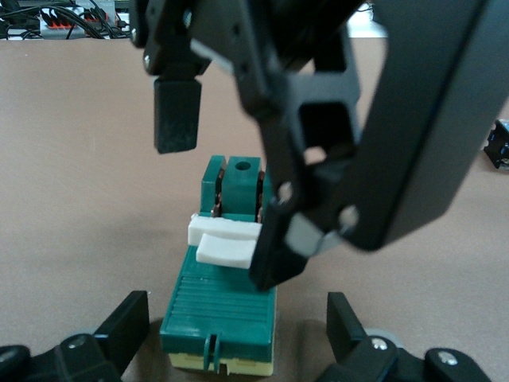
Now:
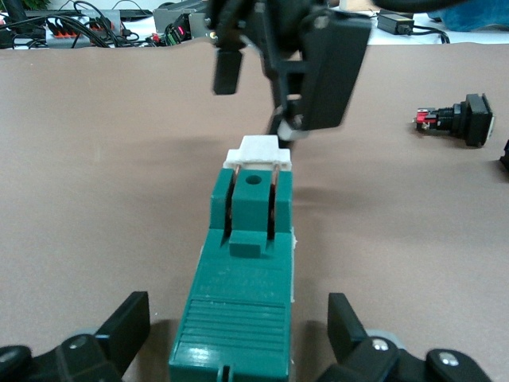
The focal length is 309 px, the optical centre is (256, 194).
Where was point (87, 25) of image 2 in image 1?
[81, 15]
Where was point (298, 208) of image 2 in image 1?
hidden
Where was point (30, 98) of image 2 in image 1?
[25, 89]
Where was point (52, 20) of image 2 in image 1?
[46, 10]
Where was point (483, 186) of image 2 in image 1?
[467, 175]
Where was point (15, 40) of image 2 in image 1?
[9, 31]
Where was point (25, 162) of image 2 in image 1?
[22, 152]
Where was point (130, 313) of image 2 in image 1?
on the gripper
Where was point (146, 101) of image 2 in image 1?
[141, 92]
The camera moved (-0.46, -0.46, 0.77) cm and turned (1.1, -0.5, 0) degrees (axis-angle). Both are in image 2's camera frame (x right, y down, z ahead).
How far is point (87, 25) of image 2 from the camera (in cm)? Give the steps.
In image 1: (81, 15)
Lens distortion: small
With the camera's turn undone = (81, 15) rotated by (-1.1, 0.5, 0) degrees = (86, 24)
Shift in x = 86 - 87 = -1 px, too small to triangulate
Depth by eye ~ 66.5 cm
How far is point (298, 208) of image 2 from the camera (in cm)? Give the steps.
In image 1: hidden, so can't triangulate
Depth by eye ~ 22.0 cm
